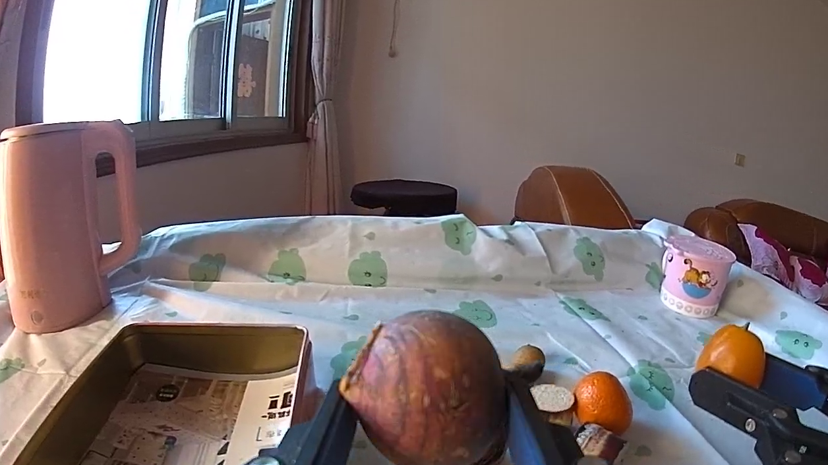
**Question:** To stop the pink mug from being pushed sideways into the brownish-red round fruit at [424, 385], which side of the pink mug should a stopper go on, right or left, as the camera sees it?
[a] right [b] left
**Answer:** b

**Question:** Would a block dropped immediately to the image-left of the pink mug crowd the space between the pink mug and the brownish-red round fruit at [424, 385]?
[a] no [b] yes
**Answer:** b

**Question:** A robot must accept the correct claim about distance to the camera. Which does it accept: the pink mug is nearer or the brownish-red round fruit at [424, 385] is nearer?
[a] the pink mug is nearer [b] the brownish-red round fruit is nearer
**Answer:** b

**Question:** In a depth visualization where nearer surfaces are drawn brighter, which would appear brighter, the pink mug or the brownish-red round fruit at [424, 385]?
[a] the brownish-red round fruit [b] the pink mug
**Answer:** a

